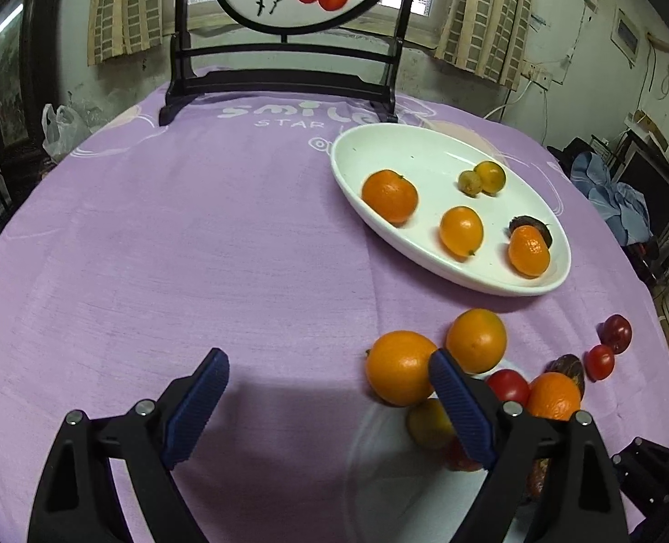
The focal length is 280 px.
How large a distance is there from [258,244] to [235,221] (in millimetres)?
31

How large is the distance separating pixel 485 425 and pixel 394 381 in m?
0.056

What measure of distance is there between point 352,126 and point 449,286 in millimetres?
259

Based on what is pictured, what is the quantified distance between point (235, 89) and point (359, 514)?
1.689 feet

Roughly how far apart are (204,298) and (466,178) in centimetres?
27.0

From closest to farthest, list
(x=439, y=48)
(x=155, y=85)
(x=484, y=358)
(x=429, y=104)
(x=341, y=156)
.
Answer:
(x=484, y=358)
(x=341, y=156)
(x=429, y=104)
(x=439, y=48)
(x=155, y=85)

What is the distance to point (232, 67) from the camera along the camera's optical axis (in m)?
0.784

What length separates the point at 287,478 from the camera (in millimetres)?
103

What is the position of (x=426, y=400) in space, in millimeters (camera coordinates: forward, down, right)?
(125, 65, 47)

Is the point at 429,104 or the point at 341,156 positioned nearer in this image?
the point at 341,156

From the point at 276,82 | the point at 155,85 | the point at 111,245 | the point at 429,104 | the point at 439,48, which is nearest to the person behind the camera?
the point at 111,245

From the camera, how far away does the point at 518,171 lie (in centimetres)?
35.2

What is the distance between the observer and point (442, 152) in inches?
12.39

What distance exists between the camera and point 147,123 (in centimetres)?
30.6

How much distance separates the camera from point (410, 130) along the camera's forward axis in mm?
308

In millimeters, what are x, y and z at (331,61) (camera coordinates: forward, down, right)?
(805, -757, -4)

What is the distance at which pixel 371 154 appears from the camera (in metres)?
0.282

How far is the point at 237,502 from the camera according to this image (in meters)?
0.090

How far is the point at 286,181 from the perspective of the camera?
0.238 m

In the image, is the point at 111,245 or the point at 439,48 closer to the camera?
the point at 111,245

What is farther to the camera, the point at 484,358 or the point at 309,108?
the point at 309,108

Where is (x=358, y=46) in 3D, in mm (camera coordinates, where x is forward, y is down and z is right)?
(760, -800, 89)

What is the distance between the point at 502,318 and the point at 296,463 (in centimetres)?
17.0
